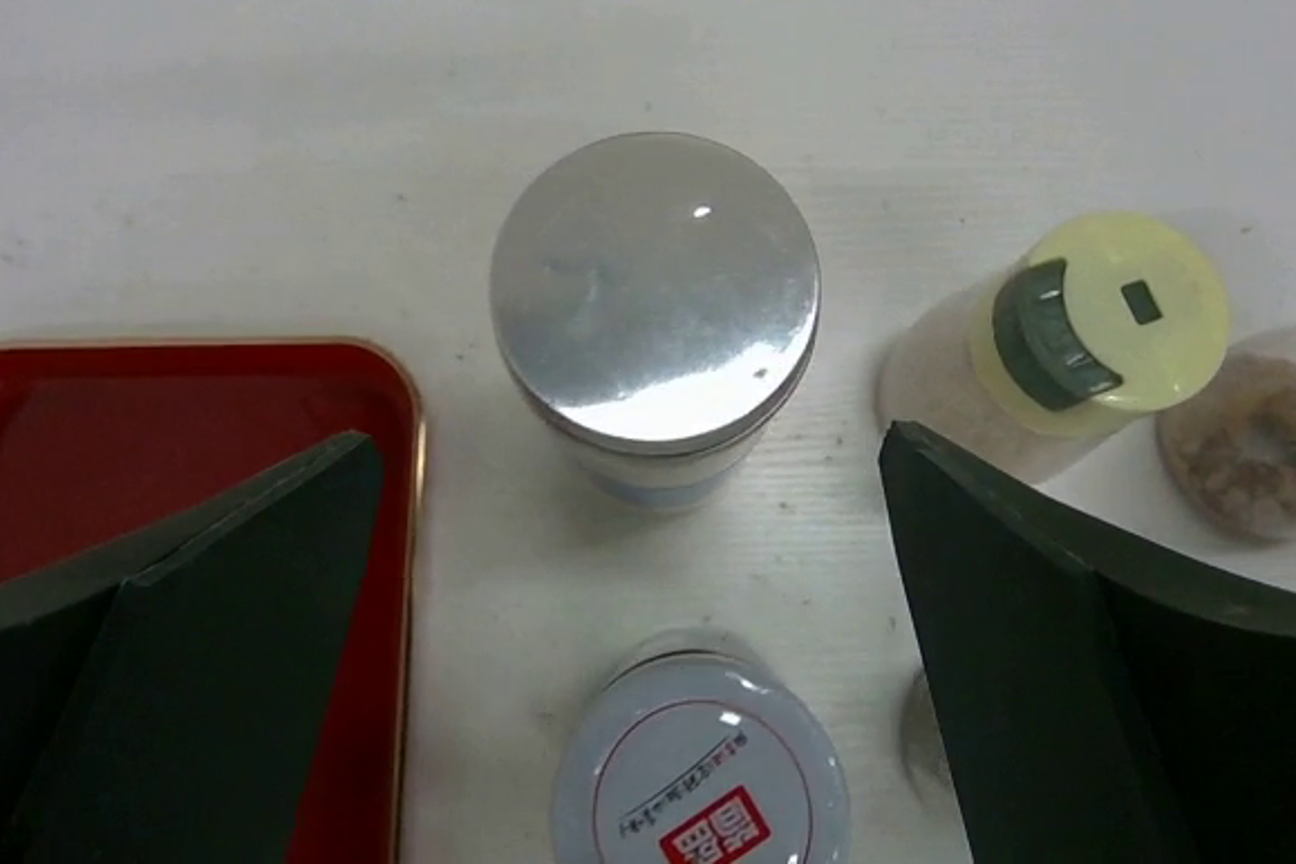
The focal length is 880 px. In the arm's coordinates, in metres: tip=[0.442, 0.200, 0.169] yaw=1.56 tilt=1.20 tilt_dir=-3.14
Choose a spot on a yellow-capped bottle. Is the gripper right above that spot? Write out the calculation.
Yellow-capped bottle: pixel (1104, 327)
Where the gripper would land: (627, 448)
Offset right in the picture ≈ 0.102 m
Offset up in the picture ≈ 0.032 m
Picture right, in the arm's axes = (cos(yaw), sin(yaw)) = (cos(1.56), sin(1.56)) = (0.011, 1.000)
Picture up, in the arm's axes = (-sin(yaw), cos(yaw)) = (-1.000, 0.011)
Move = offset right × picture right + offset up × picture up = 0.102 × (0.011, 1.000) + 0.032 × (-1.000, 0.011) = (-0.031, 0.102) m
Goal = tip + move = (0.442, 0.200) + (-0.031, 0.102) = (0.411, 0.302) m
Distance to move = √((-0.031)² + 0.102²) = 0.107 m
Lined up (within 0.02 m)? 0.107 ≥ 0.02, so no
